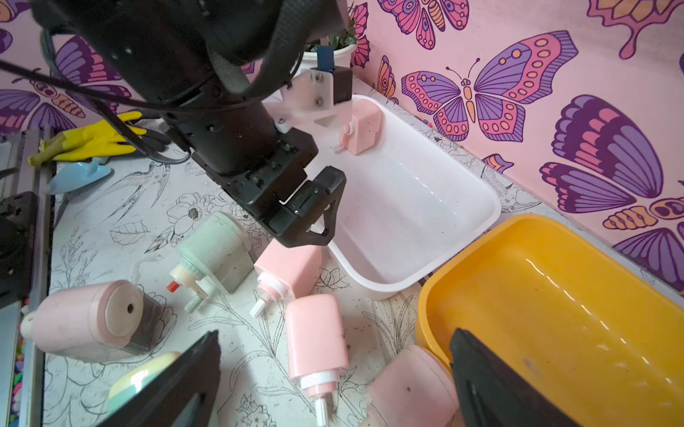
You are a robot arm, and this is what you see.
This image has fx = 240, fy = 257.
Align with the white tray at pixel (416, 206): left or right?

Right for the white tray at pixel (416, 206).

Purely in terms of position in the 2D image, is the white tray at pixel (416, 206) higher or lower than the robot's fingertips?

In the 2D image, the white tray at pixel (416, 206) appears higher than the robot's fingertips.

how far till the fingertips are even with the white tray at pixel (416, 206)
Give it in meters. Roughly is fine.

0.31 m forward.

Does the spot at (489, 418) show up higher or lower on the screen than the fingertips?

The spot at (489, 418) is lower in the shot.

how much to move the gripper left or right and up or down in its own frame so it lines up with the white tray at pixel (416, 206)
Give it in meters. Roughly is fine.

Move the gripper 0.14 m right and 0.09 m down.

